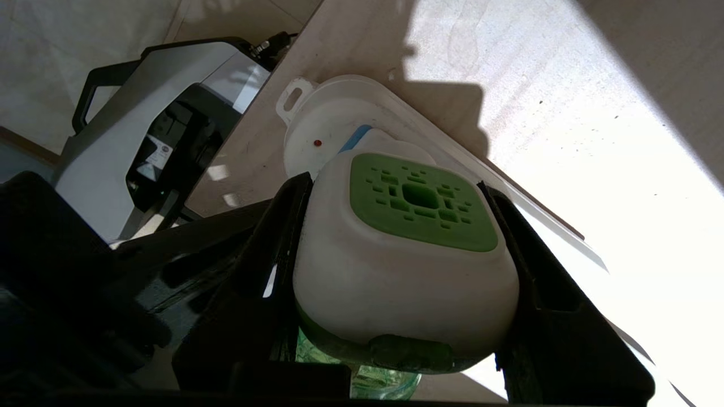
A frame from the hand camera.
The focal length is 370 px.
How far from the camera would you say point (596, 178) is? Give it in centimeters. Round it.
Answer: 18cm.
